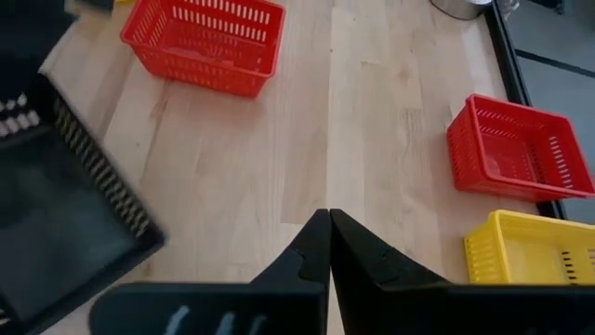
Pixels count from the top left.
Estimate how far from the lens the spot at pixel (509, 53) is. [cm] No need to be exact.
50
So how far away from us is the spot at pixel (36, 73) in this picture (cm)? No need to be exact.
20
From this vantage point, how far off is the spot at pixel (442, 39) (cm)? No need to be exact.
50
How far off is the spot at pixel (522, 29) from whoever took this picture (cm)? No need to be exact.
217
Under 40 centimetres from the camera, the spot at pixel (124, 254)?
yes
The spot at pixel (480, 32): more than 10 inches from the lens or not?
yes
